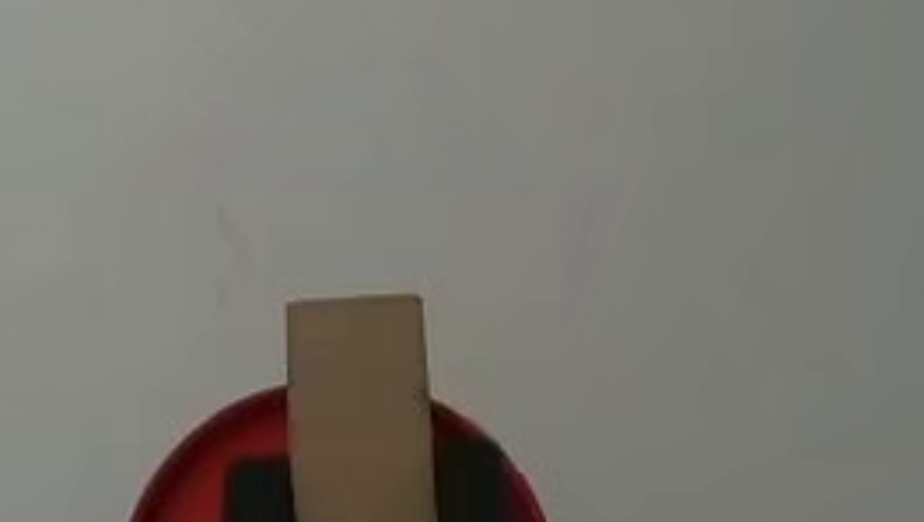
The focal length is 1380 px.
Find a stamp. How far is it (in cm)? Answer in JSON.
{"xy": [362, 485], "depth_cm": 16.4}
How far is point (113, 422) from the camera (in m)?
0.238
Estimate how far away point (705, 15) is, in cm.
28.9
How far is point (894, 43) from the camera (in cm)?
28.6
